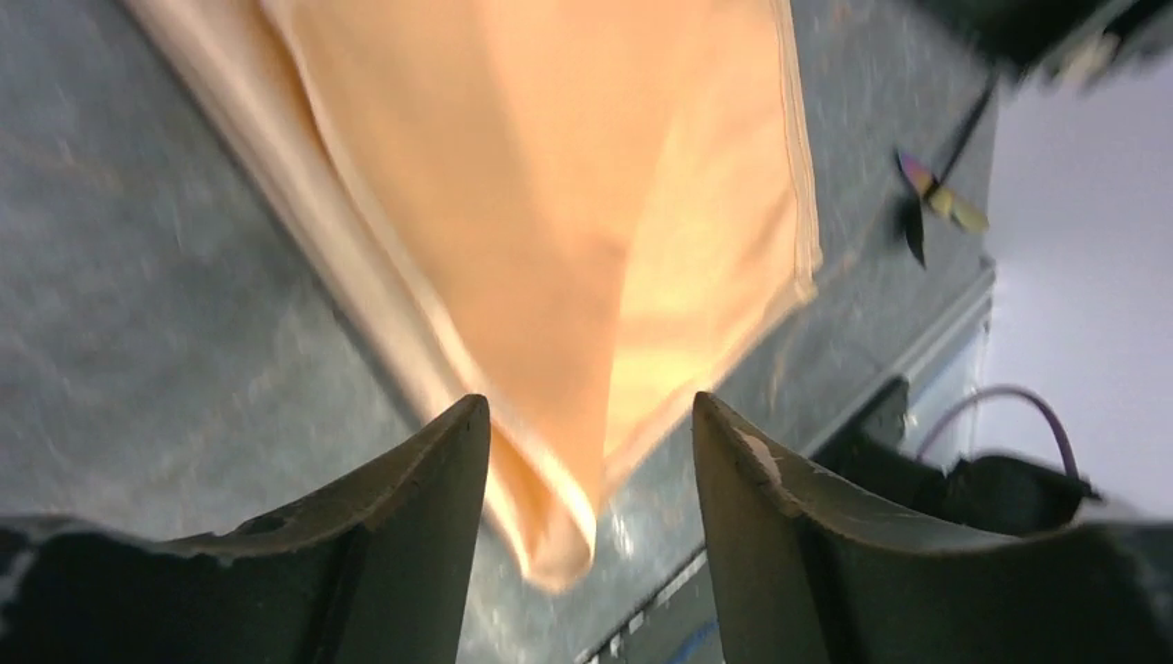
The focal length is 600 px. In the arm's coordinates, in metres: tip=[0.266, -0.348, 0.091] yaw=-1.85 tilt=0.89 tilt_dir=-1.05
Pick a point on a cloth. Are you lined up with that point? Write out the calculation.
Cloth: at (527, 159)
Going straight down, the gripper lands at: (447, 341)
Offset right in the picture ~ 0.038 m
Offset up in the picture ~ 0.059 m
Picture right, in the arm's axes = (cos(yaw), sin(yaw)) = (cos(-1.85), sin(-1.85)) = (-0.276, -0.961)
Picture up, in the arm's axes = (-sin(yaw), cos(yaw)) = (0.961, -0.276)
Move = offset right * picture right + offset up * picture up = 0.038 * (-0.276, -0.961) + 0.059 * (0.961, -0.276) = (0.046, -0.053) m
Goal = tip + move = (0.266, -0.348) + (0.046, -0.053) = (0.312, -0.401) m
Length of the move = sqrt(0.046**2 + (-0.053)**2) = 0.070 m
Lined up (within 0.02 m)? 0.070 >= 0.02, so no
